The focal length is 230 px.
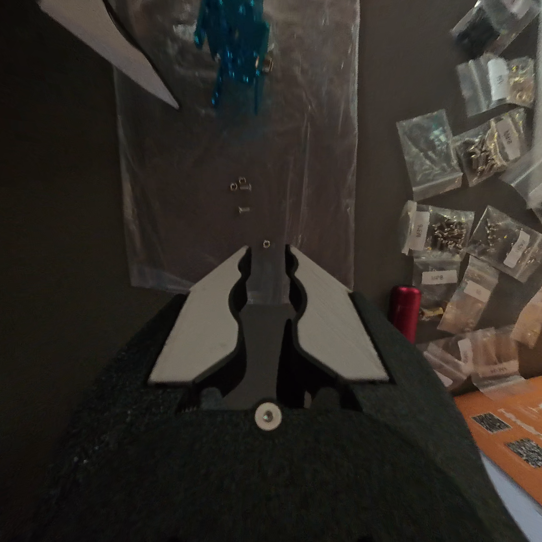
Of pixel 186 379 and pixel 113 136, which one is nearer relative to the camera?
pixel 186 379

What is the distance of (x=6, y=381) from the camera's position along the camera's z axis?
0.578 ft

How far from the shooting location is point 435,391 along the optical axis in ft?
0.20

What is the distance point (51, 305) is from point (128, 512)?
19.6cm

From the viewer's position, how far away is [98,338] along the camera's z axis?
0.580 ft

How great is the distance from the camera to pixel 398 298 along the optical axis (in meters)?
0.17

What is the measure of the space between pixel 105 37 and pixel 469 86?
23.7 cm

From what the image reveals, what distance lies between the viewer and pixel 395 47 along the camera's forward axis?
16.8 cm

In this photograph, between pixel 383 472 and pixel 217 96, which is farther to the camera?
pixel 217 96

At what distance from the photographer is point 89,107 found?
0.532 ft

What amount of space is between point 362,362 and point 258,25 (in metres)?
0.17

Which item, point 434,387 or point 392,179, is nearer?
point 434,387

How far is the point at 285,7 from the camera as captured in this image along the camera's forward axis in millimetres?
162

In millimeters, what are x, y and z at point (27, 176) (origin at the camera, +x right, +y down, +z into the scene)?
(-176, -68, 164)

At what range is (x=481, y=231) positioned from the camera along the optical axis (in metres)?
0.18

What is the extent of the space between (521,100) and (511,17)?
58 millimetres

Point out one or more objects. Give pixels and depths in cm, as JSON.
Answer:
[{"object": "small nut", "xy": [266, 243], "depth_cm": 17.7}]

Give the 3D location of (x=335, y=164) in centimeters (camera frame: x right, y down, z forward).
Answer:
(4.9, -8.1, 17.3)
